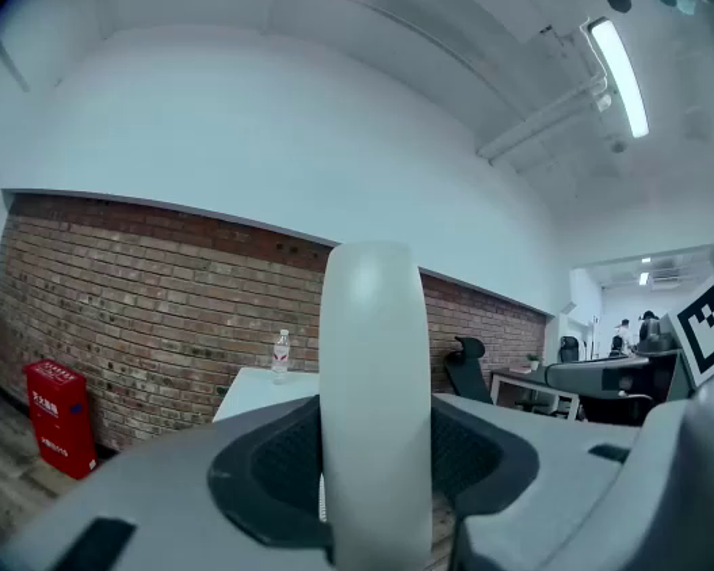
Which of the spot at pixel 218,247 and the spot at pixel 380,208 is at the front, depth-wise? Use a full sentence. Between the spot at pixel 218,247 and the spot at pixel 380,208, the one that comes first in depth is the spot at pixel 218,247.
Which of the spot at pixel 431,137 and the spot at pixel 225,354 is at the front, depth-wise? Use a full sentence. Between the spot at pixel 431,137 and the spot at pixel 225,354, the one that comes first in depth is the spot at pixel 225,354.
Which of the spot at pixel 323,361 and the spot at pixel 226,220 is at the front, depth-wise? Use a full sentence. Between the spot at pixel 323,361 and the spot at pixel 226,220, the one that comes first in depth is the spot at pixel 323,361.
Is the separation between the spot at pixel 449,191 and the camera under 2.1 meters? yes
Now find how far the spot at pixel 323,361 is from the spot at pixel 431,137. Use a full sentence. A string stretched from the spot at pixel 431,137 to the spot at pixel 323,361 would measure 1.882 meters.
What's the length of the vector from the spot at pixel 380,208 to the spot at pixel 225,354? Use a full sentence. The straight-line distance between the spot at pixel 380,208 and the spot at pixel 225,354 is 1.113 meters.
